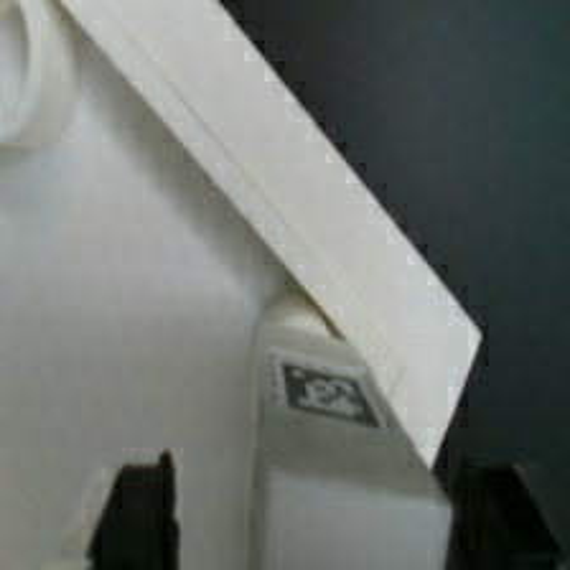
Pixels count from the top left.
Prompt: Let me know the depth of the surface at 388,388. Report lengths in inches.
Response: Roughly 5.4 in.

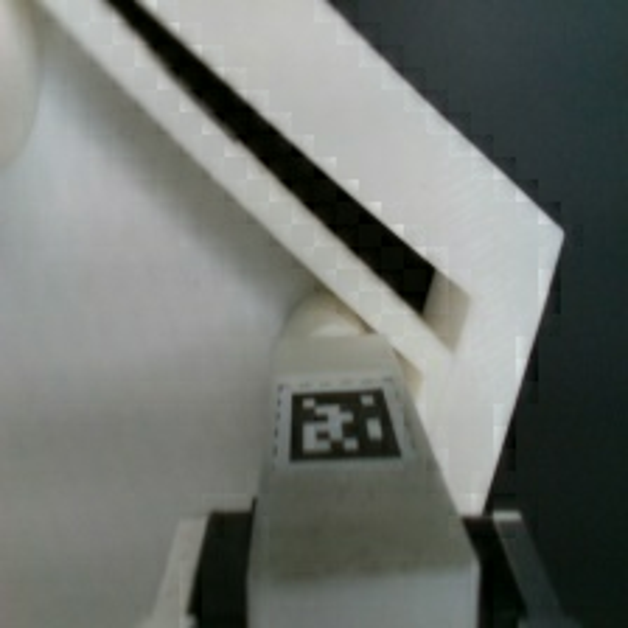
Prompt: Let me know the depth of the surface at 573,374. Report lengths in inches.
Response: Roughly 6.1 in.

